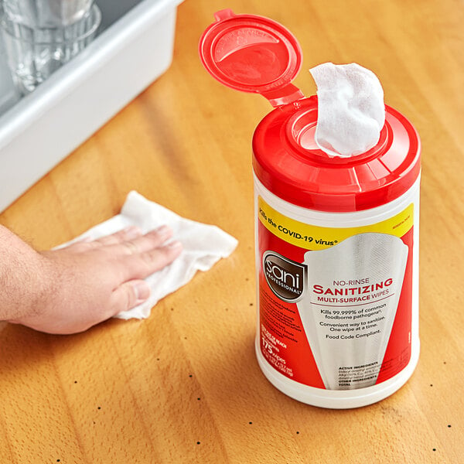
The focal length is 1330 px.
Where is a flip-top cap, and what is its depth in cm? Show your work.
Position in the image: (252, 56)
Edges: (206, 29), (303, 96)
Apparent span = √((303 − 206)² + (96 − 29)²) = 118 px
True span ≈ 8.8 cm
Distance from the camera = focal length × true span ÷ apparent span = 1330 × 8.8 ÷ 118 = 99.2 cm
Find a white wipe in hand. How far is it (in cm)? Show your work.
Position in the image: (182, 230)
Edges: (88, 230), (229, 254)
Apparent span = √((229 − 88)² + (254 − 230)²) = 143 px
True span ≈ 13.0 cm
Distance from the camera = focal length × true span ÷ apparent span = 1330 × 13.0 ÷ 143 = 120.9 cm
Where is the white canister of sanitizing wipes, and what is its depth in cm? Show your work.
Position in the image: (324, 233)
Edges: (268, 19), (370, 403)
Apparent span = √((370 − 268)² + (403 − 19)²) = 397 px
True span ≈ 29.4 cm
Distance from the camera = focal length × true span ÷ apparent span = 1330 × 29.4 ÷ 397 = 98.5 cm
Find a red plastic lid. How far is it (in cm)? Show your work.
Position in the image: (327, 174)
Edges: (253, 152), (420, 171)
Apparent span = √((420 − 253)² + (171 − 152)²) = 168 px
True span ≈ 11.8 cm
Distance from the camera = focal length × true span ÷ apparent span = 1330 × 11.8 ÷ 168 = 93.4 cm
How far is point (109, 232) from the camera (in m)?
1.230
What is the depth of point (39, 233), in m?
1.222
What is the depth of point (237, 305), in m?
1.162
